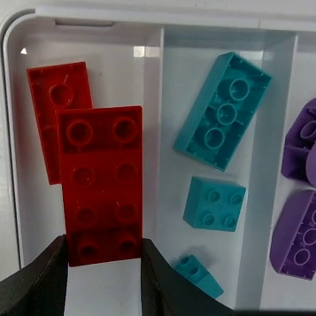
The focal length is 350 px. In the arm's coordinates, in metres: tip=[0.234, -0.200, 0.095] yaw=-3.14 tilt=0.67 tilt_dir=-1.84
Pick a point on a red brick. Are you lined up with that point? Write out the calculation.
Red brick: at (102, 187)
Going straight down, the gripper lands at: (104, 243)
Offset right in the picture ≈ -0.002 m
Offset up in the picture ≈ 0.026 m
Picture right, in the arm's axes = (cos(yaw), sin(yaw)) = (cos(-3.14), sin(-3.14)) = (-1.000, -0.002)
Picture up, in the arm's axes = (-sin(yaw), cos(yaw)) = (0.002, -1.000)
Move = offset right × picture right + offset up × picture up = -0.002 × (-1.000, -0.002) + 0.026 × (0.002, -1.000) = (0.002, -0.026) m
Goal = tip + move = (0.234, -0.200) + (0.002, -0.026) = (0.236, -0.226) m
Distance to move = √(0.002² + (-0.026)²) = 0.026 m
Lined up (within 0.02 m)? 0.026 ≥ 0.02, so no
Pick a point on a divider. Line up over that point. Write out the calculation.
Divider: at (157, 147)
Going straight down, the gripper lands at: (104, 243)
Offset right in the picture ≈ 0.041 m
Offset up in the picture ≈ 0.035 m
Picture right, in the arm's axes = (cos(yaw), sin(yaw)) = (cos(-3.14), sin(-3.14)) = (-1.000, -0.002)
Picture up, in the arm's axes = (-sin(yaw), cos(yaw)) = (0.002, -1.000)
Move = offset right × picture right + offset up × picture up = 0.041 × (-1.000, -0.002) + 0.035 × (0.002, -1.000) = (-0.041, -0.035) m
Goal = tip + move = (0.234, -0.200) + (-0.041, -0.035) = (0.193, -0.235) m
Distance to move = √((-0.041)² + (-0.035)²) = 0.054 m
Lined up before moving (within 0.02 m)? 0.054 ≥ 0.02, so no
